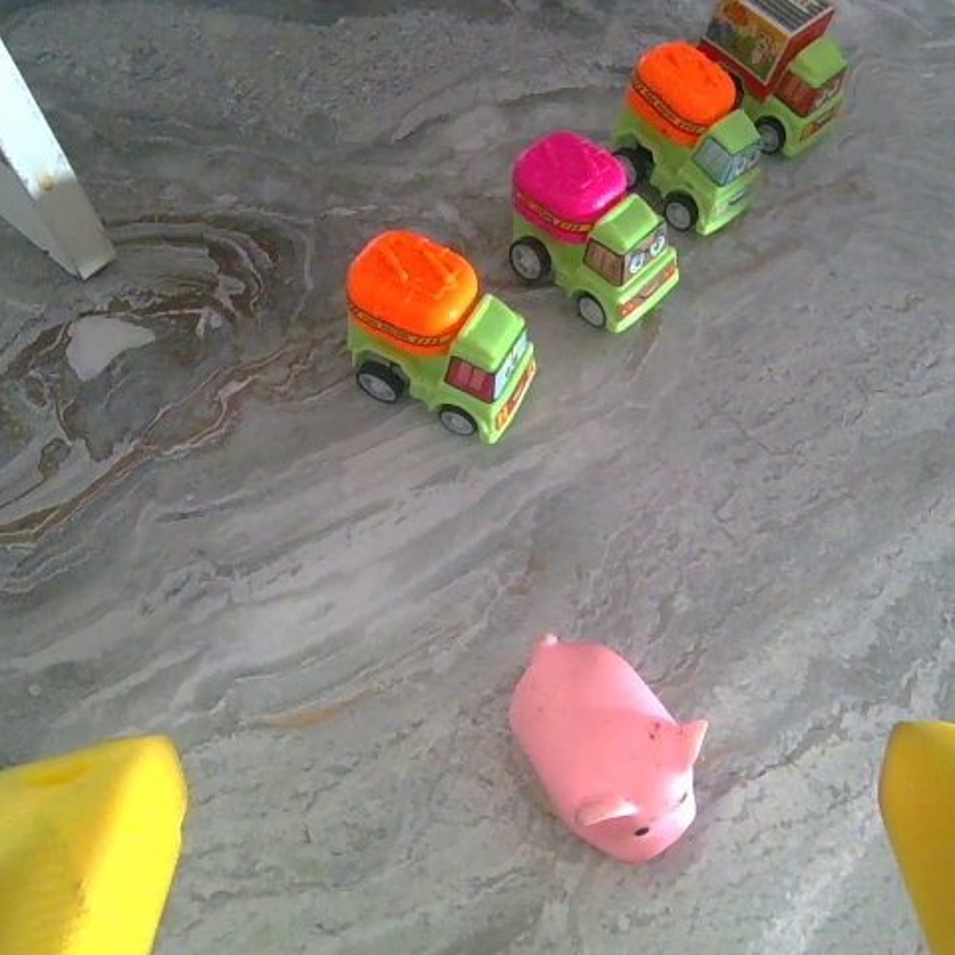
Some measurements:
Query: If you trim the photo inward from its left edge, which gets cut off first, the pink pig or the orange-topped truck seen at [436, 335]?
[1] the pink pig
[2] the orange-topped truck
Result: 2
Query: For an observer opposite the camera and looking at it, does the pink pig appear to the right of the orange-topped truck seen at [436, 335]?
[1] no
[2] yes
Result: 1
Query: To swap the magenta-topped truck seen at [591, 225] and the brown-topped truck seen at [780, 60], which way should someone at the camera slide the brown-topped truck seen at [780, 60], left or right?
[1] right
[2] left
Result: 2
